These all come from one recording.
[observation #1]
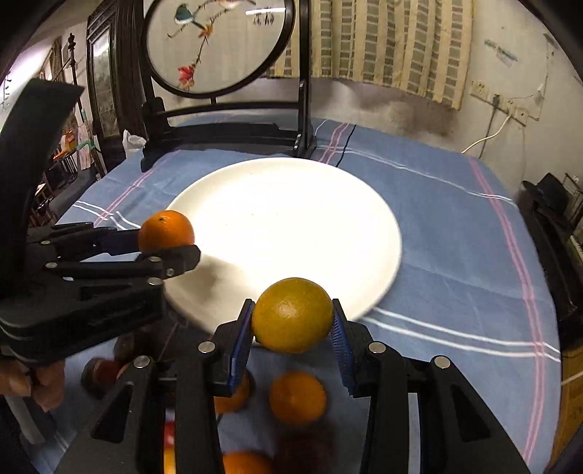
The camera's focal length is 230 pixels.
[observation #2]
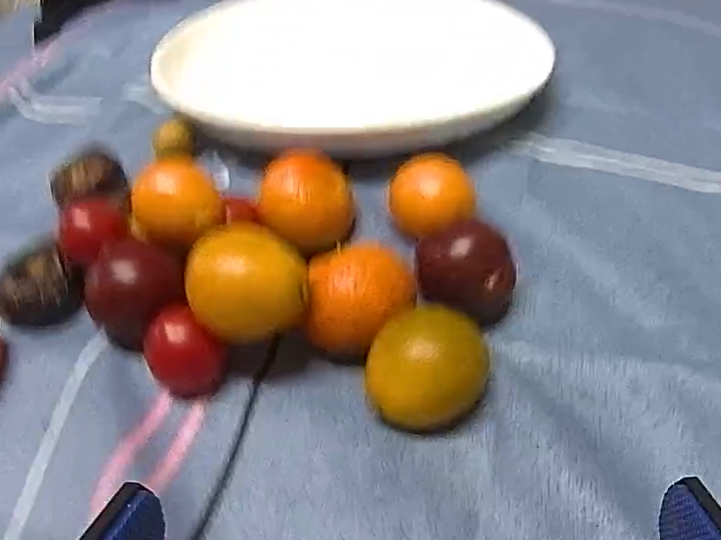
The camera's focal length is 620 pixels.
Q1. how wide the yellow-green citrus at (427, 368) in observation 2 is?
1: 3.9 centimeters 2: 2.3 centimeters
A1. 1

